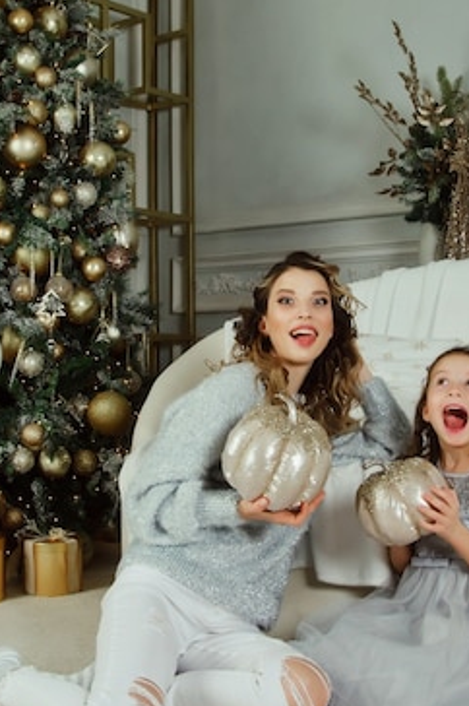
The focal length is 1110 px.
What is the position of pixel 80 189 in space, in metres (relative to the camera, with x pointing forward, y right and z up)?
(3.49, -0.49, 0.52)

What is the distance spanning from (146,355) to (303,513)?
87.2 inches

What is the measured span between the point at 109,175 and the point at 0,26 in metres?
0.58

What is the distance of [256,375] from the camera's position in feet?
6.92

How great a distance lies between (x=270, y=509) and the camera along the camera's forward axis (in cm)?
192

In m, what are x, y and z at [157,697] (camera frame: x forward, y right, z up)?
(1.84, -0.12, -0.55)

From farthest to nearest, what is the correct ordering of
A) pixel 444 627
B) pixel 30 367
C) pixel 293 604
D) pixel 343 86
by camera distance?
pixel 343 86, pixel 30 367, pixel 293 604, pixel 444 627

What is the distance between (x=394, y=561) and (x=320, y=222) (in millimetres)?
2527

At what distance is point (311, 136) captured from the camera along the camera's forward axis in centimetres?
462

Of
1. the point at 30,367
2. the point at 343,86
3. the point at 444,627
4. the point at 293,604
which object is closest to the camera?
the point at 444,627

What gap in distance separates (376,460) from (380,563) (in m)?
0.27

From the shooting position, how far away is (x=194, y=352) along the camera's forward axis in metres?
3.01

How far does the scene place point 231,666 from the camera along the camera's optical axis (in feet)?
6.32

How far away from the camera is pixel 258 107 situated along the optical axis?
480cm

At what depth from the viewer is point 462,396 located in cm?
206

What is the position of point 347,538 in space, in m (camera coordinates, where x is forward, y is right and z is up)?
(2.41, 0.24, -0.39)

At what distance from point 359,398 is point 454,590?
40 centimetres

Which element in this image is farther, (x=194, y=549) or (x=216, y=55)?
(x=216, y=55)

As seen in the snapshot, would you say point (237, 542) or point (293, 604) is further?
point (293, 604)

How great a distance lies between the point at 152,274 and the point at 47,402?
68.2 inches

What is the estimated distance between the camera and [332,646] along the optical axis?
1.97 m

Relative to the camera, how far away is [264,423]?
1.89 meters

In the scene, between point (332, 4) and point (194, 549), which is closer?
point (194, 549)
